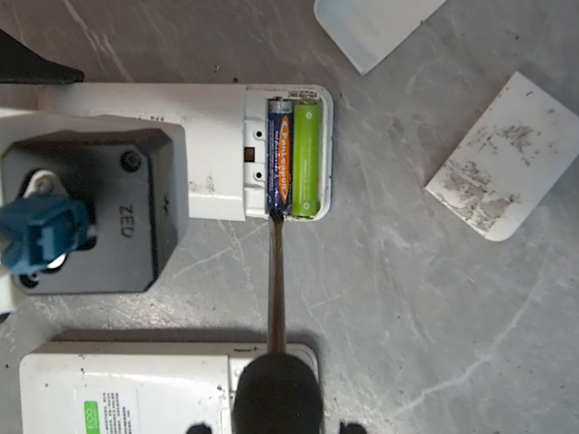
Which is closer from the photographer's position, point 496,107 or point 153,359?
point 496,107

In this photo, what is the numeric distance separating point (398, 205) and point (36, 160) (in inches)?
5.84

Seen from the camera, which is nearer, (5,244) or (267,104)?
(5,244)

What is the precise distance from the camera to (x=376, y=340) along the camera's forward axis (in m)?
0.22

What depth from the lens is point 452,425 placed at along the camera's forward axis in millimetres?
215

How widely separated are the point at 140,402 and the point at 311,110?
0.456 ft

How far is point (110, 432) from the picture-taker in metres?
0.23

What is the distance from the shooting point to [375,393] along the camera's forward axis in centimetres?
22.0

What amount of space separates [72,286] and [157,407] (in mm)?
132

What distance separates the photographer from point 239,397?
0.10 m

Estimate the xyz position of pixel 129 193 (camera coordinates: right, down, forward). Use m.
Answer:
(-0.033, -0.005, 0.100)

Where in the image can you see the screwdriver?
(278,389)

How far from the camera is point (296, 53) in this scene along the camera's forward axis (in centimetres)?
21.1

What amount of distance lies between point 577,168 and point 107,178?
179mm

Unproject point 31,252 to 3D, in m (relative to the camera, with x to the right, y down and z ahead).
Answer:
(-0.045, 0.005, 0.085)

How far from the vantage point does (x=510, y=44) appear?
195mm

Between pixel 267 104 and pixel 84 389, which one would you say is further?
pixel 84 389

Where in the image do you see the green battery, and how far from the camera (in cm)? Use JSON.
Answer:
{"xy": [307, 157], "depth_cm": 19.6}

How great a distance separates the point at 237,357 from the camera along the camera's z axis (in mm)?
215
